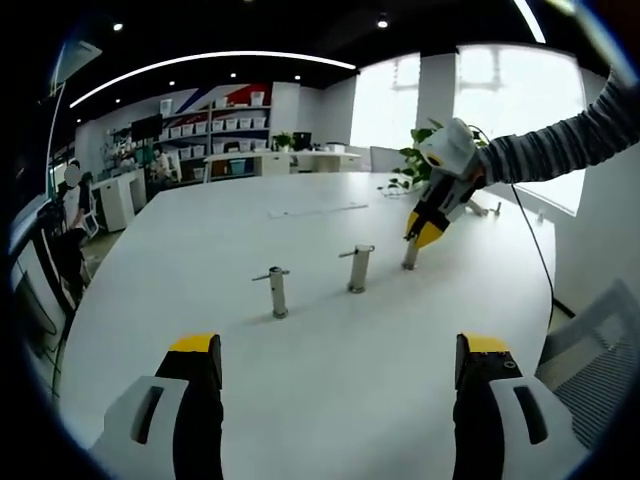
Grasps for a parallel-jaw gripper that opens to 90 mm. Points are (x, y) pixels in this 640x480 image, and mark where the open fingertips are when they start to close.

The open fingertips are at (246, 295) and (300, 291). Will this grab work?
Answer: Yes

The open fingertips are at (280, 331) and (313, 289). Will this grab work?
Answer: No

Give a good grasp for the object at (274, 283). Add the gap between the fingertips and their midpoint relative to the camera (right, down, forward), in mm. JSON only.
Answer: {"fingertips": [[250, 295], [296, 292]], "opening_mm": 51, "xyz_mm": [-63, 53, 216]}

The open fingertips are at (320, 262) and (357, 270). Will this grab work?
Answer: No

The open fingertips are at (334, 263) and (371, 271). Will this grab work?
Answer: Yes

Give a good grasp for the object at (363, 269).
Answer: [[340, 274], [372, 262]]

